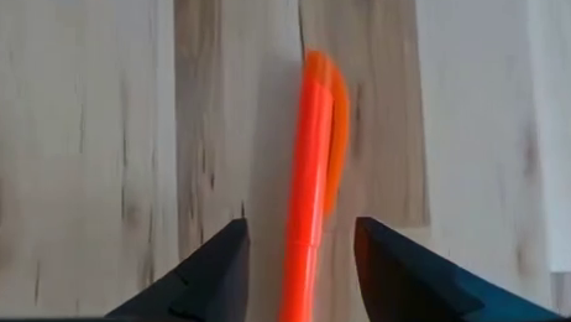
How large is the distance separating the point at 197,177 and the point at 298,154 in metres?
0.035

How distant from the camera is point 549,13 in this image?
6.06 inches

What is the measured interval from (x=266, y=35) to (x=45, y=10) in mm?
76

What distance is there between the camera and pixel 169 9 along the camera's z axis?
13.7cm

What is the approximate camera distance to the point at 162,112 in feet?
0.440

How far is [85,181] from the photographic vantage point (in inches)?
5.09

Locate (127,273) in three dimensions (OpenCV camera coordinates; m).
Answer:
(-0.052, 0.037, 0.128)

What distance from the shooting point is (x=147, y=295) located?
0.063m

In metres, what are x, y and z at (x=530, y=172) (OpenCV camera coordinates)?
(0.089, 0.004, 0.148)

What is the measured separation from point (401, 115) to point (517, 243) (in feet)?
0.203

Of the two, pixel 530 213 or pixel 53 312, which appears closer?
pixel 53 312

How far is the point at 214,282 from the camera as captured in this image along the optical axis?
67mm

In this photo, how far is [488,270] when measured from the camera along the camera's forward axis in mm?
143

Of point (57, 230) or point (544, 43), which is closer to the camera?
point (57, 230)

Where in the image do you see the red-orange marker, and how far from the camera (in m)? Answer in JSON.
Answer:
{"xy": [307, 190], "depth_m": 0.131}

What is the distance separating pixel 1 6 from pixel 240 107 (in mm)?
87

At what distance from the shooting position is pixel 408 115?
144mm

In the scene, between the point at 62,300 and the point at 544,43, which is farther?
the point at 544,43
